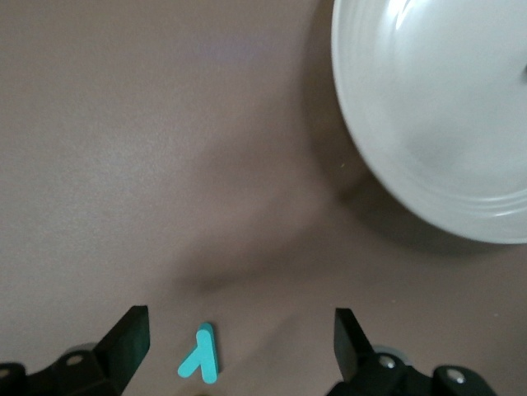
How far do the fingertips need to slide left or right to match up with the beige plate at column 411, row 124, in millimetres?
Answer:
right 91
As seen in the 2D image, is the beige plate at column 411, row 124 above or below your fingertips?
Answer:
above
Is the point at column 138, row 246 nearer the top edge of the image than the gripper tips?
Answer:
yes
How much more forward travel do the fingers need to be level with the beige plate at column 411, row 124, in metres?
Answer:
0.021
